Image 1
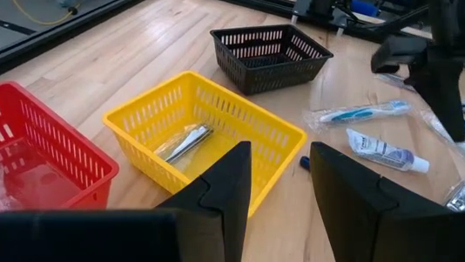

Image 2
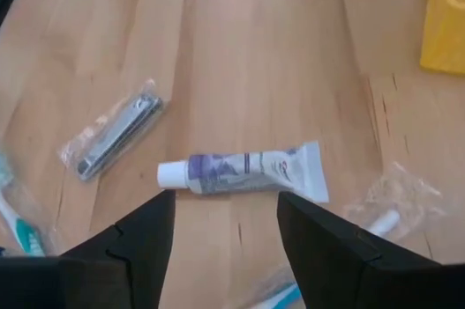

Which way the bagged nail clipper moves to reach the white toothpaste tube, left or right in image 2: right.
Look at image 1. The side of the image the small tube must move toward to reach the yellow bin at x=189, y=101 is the left.
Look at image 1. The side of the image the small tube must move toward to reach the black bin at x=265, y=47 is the left.
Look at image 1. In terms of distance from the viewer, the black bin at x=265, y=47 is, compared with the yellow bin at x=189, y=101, farther.
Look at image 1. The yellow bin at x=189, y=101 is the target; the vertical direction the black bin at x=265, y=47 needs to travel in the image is down.
